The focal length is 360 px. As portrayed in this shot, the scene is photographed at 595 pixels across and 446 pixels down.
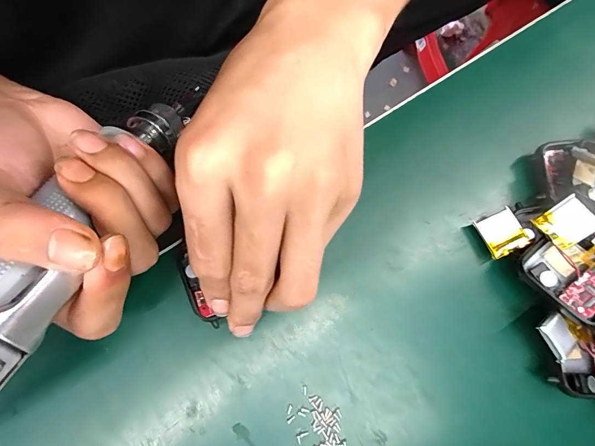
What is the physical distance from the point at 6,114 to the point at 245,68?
109mm

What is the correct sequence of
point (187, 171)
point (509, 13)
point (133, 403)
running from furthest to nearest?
point (509, 13), point (133, 403), point (187, 171)

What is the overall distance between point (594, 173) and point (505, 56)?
0.092 meters

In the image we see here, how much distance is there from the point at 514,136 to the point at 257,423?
0.218 metres

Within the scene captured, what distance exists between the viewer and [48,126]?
6.62 inches

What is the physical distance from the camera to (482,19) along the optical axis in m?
1.017

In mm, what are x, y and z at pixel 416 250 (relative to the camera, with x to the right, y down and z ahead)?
(65, 15, 198)

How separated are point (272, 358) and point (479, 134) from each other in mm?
178

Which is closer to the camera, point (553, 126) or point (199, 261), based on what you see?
point (199, 261)

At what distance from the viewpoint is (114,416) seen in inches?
6.87

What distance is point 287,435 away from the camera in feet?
0.575

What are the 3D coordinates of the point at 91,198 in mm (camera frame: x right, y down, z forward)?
(-79, -9, 136)

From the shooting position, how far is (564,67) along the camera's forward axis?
0.751ft

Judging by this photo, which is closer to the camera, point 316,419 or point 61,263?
point 61,263

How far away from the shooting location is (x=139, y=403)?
17.6 cm

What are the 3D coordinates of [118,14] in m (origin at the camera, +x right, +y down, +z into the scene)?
(-0.127, -0.147, 0.251)

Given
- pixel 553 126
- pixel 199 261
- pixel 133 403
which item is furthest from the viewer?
pixel 553 126

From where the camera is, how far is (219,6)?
0.309 metres

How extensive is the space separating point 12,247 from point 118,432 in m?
0.111

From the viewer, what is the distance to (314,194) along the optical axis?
4.89 inches

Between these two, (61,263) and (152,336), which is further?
(152,336)

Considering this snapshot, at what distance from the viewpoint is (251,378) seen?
7.13 inches

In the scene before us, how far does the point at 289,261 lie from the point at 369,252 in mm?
75
